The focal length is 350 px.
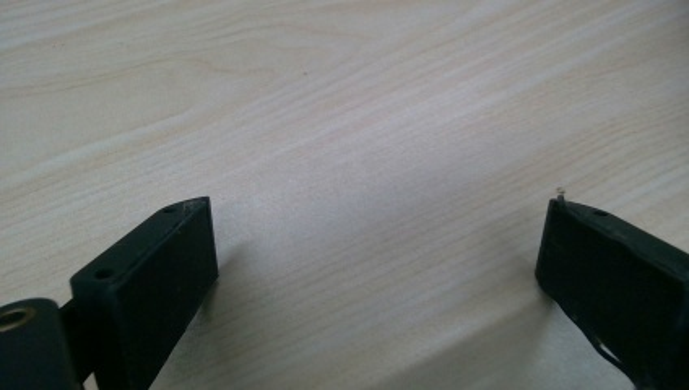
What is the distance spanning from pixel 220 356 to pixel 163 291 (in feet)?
0.113

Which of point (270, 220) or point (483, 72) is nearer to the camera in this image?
point (270, 220)

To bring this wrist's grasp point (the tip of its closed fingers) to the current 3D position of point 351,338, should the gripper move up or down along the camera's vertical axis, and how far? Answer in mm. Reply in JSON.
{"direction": "down", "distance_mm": 31}

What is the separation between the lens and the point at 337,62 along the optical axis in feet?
0.448

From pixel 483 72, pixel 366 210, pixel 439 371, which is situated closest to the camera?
pixel 439 371

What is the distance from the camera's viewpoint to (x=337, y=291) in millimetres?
100

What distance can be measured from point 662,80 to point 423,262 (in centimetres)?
11.5

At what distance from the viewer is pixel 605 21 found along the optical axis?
143 millimetres

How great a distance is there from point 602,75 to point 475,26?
51mm

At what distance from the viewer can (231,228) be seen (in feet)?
0.357

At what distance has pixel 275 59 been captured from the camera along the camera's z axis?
5.44 inches

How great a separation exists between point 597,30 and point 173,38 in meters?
0.172

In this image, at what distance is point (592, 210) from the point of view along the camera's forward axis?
0.257ft

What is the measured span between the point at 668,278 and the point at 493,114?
0.256ft

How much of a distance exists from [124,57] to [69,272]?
0.086 metres

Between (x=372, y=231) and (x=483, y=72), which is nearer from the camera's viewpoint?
(x=372, y=231)

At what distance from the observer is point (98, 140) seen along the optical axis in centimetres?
12.4

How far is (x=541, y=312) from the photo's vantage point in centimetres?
9.6

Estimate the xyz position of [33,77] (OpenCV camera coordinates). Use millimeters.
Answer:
(-122, -47, 138)

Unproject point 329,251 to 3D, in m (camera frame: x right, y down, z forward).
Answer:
(-0.005, 0.017, 0.105)

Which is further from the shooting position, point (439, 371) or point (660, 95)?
point (660, 95)

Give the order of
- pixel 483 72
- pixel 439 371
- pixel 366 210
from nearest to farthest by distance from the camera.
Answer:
pixel 439 371, pixel 366 210, pixel 483 72

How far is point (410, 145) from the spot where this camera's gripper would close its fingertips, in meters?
0.028

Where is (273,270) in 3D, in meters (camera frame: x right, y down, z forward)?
(-0.021, 0.022, 0.103)

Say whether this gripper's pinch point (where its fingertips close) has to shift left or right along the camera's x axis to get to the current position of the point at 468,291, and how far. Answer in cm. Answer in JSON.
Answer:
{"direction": "right", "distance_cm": 2.5}

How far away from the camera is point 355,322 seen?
0.096 m

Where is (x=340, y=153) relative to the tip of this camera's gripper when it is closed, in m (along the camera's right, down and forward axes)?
(-0.011, -0.022, 0.006)
